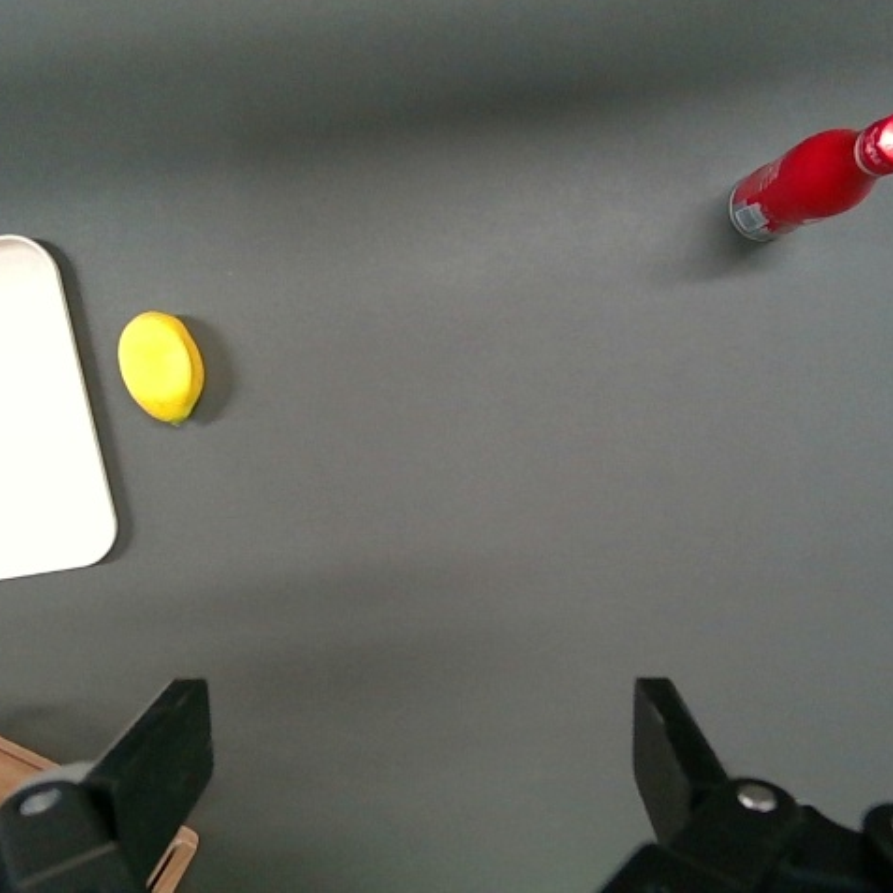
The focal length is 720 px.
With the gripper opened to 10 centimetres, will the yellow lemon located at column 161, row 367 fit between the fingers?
yes
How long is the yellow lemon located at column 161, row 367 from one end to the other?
8.3 centimetres
